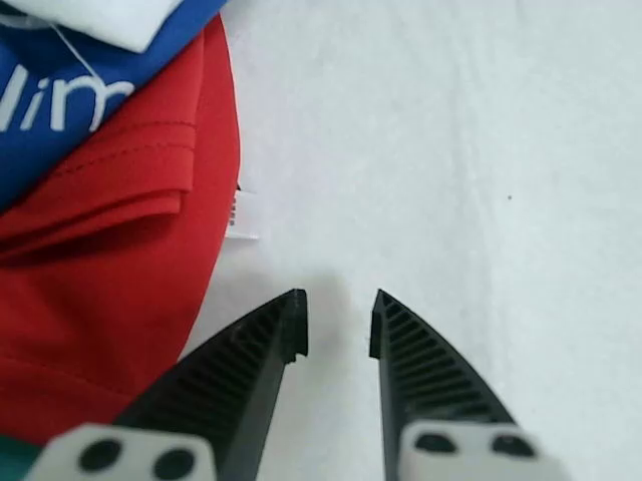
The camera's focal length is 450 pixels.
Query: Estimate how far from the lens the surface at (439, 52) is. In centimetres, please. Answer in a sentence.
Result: The surface at (439, 52) has a depth from the camera of 15 cm.
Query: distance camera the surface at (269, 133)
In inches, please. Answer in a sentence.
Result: In this image, the depth of the surface at (269, 133) is roughly 6 in.
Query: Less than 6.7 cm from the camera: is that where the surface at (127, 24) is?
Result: Nope.
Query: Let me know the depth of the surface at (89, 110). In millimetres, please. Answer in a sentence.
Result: From the lens, the surface at (89, 110) is about 106 mm away.
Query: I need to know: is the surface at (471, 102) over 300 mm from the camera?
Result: Nope.
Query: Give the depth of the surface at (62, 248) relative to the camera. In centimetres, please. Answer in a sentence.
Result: The surface at (62, 248) appears at a camera distance of 12 cm.
